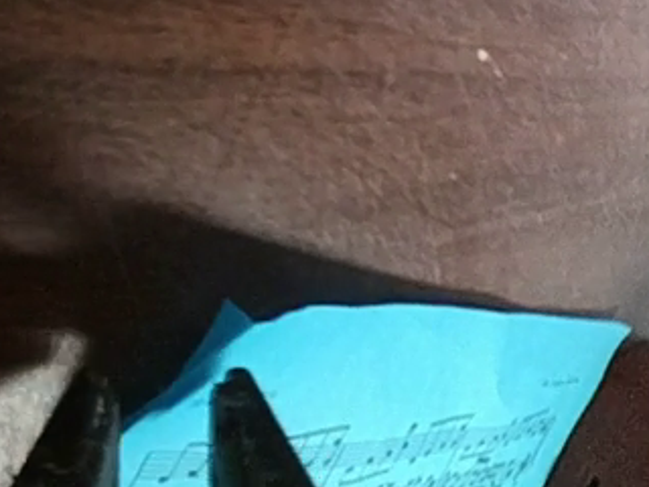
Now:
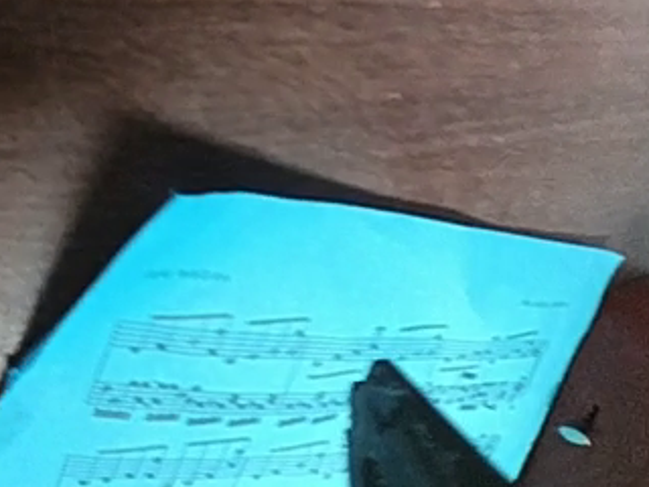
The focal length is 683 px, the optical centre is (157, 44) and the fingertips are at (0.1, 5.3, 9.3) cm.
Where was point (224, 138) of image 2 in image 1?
[279, 233]
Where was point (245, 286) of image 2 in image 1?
[293, 402]
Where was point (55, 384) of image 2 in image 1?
out of view
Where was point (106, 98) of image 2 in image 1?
[149, 188]
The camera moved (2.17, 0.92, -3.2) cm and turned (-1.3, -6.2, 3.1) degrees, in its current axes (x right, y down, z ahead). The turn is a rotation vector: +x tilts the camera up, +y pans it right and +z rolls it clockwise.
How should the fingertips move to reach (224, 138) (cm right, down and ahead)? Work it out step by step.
In image 1: (279, 233)
Lens distortion: small
Without the rotation = (279, 233) rotated by (1.3, 6.2, -3.1) degrees = (366, 212)
Disparity in x = 366 - 224 = 142 px
Pixels from centre = 366 - 157 = 209 px
Depth = (focal length * move right - pixels from centre * move ahead) / disparity = (683 * 2.17 - 209 * (-3.2)) / 142 = (1482.11 - (-668.8)) / 142 = 2150.91 / 142 = 15.1 cm
Right of the camera = (x - centre x) * depth / focal length = (224 - 157) * 15.1 / 683 = 1.5 cm
Down from the camera = (y - centre y) * depth / focal length = (138 - 44) * 15.1 / 683 = 2.1 cm
From the fingertips = (right, down, depth) - fingertips = (1.5, 2.1, 15.1) - (0.1, 5.3, 9.3) = (1.4, -3.2, 5.8) cm
Between the fingers? no
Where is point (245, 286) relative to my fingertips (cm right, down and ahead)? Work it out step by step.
In image 1: (293, 402)
Lens distortion: noticeable, but triangulation still works here
Without the rotation = (293, 402) rotated by (1.3, 6.2, -3.1) degrees = (389, 383)
Disparity in x = 389 - 245 = 144 px
Pixels from centre = 389 - 157 = 232 px
Depth = (focal length * move right - pixels from centre * move ahead) / disparity = (683 * 2.17 - 232 * (-3.2)) / 144 = (1482.11 - (-742.4)) / 144 = 2224.51 / 144 = 15.4 cm
Right of the camera ~ 2.1 cm
Down from the camera ~ 5.7 cm
From the fingertips = (right, down, depth) - fingertips = (2.1, 5.7, 15.4) - (0.1, 5.3, 9.3) = (2.0, 0.4, 6.1) cm
Between the fingers? no
